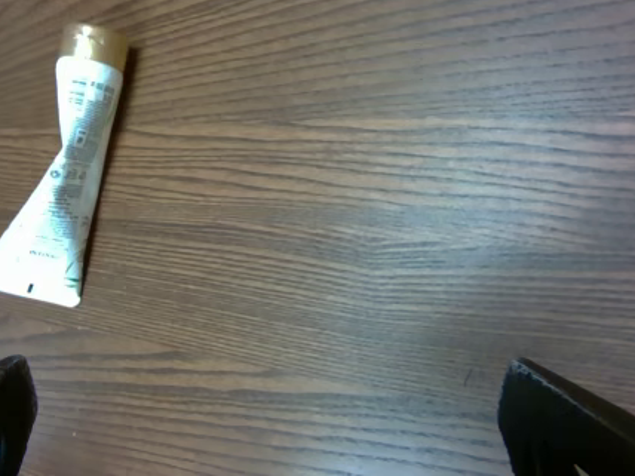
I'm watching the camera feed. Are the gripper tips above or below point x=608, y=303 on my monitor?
below

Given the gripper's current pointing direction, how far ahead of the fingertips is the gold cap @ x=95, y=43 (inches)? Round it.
11 inches

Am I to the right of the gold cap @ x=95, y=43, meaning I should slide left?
yep

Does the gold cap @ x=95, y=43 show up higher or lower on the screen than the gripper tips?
higher

